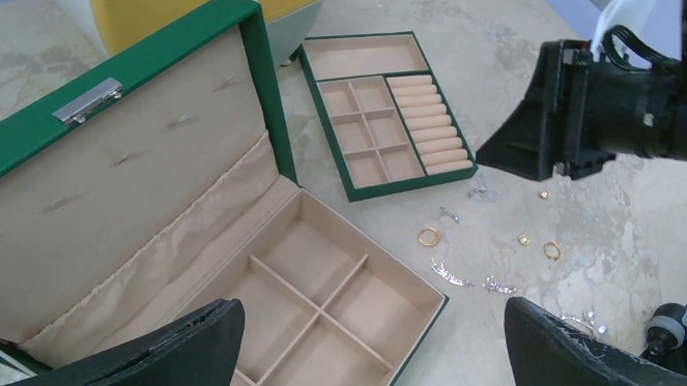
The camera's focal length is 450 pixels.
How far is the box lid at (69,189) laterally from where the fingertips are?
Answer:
It comes to 162mm to the left.
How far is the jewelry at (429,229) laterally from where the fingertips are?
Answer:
It comes to 45mm to the right.
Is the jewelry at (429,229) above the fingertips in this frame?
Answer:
Yes.
